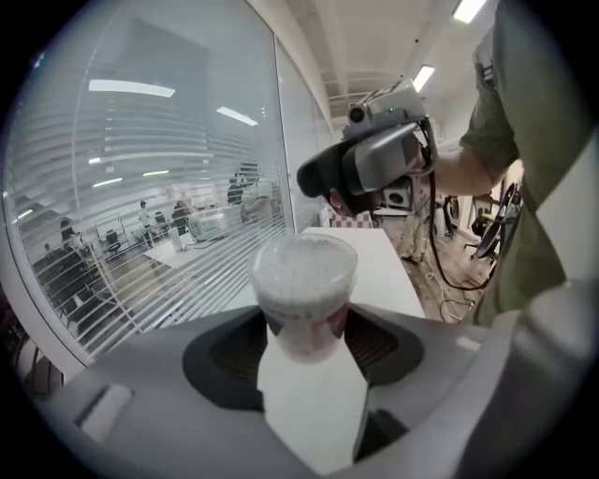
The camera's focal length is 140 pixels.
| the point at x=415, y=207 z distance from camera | 6 in |
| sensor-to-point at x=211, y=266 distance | 15 in |
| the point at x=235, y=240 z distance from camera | 19 in |
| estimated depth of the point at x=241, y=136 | 18 in |
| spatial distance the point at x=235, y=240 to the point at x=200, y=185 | 9 in |
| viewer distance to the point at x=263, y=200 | 25 in |
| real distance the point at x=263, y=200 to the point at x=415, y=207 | 23 in |
